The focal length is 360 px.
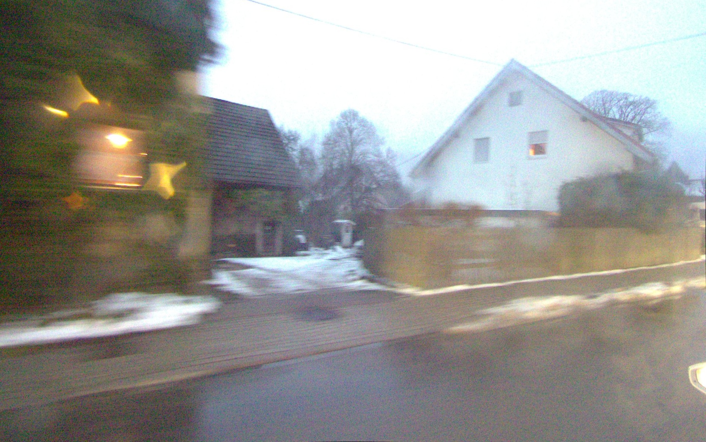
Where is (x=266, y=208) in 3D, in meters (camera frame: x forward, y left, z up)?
(19.16, 4.71, 0.76)

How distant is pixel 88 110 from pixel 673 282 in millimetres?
12384

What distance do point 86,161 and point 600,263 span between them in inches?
488

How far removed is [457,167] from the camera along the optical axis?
20531mm

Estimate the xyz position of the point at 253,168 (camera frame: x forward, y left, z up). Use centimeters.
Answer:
(1916, 542, 282)

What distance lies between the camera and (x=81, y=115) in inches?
218

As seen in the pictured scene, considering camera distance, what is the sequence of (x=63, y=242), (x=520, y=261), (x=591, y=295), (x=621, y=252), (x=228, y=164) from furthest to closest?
1. (x=228, y=164)
2. (x=621, y=252)
3. (x=520, y=261)
4. (x=591, y=295)
5. (x=63, y=242)

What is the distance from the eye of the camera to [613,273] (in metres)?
10.8

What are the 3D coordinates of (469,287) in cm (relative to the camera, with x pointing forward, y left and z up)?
(755, -237, -128)

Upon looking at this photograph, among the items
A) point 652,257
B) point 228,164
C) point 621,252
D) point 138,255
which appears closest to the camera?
point 138,255

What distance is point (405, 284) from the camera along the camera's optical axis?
7411 millimetres

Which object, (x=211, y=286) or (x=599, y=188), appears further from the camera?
(x=599, y=188)

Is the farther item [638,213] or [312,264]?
[312,264]

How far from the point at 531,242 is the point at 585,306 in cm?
237

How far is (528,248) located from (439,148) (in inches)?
522

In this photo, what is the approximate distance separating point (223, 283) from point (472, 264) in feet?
20.7

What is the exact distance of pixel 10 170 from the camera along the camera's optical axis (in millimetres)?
4400

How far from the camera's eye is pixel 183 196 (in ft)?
21.6

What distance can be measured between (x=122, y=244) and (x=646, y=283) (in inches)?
429

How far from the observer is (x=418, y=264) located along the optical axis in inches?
277

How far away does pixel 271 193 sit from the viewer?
64.1 feet

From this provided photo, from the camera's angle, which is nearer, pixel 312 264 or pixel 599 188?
pixel 599 188

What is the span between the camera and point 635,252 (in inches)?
460
